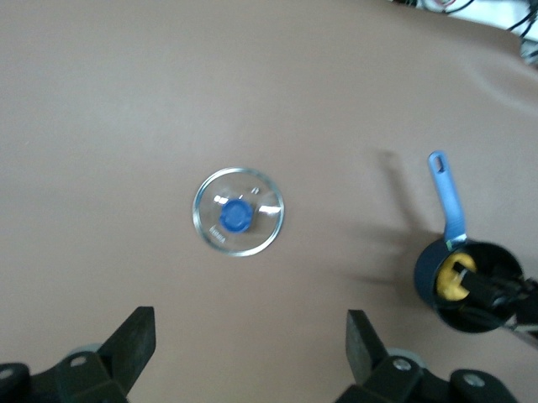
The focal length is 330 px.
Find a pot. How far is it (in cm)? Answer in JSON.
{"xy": [427, 275], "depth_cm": 59.3}
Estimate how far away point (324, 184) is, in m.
0.635
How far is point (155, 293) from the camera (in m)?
0.650
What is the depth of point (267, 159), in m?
0.628
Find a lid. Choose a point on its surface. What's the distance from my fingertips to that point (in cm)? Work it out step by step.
Where the fingertips would meet: pixel (251, 328), depth ~ 16.4 cm
Lid: pixel (239, 211), depth ~ 57.9 cm
Forward = object depth - fingertip depth = 57.9 - 16.4 = 41.5 cm
Right of the fingertips ~ -4.6 cm
Down from the fingertips ~ -5.0 cm
Distance = sqrt(forward**2 + right**2 + down**2) = sqrt(41.5**2 + (-4.6)**2 + (-5.0)**2) = 42.1 cm
